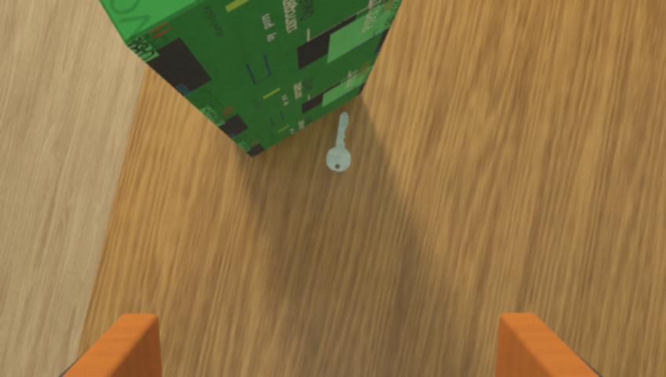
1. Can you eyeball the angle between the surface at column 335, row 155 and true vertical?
90 deg
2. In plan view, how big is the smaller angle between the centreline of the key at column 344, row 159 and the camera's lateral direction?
73 deg
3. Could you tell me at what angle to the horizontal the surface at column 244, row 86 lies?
90 deg
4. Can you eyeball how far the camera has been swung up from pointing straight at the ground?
4 deg
